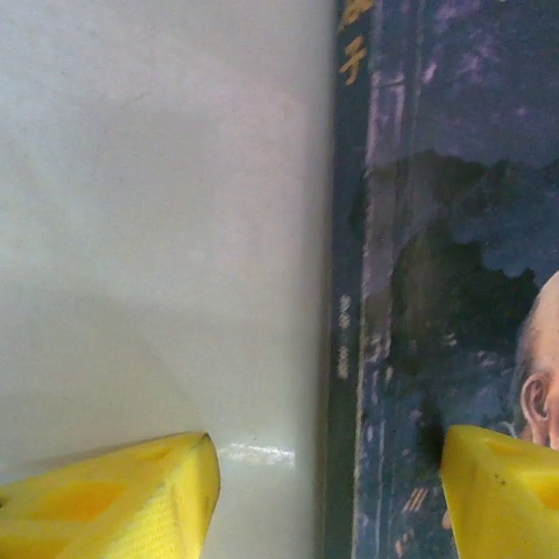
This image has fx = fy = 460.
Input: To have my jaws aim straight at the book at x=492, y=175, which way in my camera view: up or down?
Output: up
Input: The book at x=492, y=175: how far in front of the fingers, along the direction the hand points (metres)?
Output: roughly 0.017 m
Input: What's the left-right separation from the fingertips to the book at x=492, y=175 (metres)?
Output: right 0.031 m
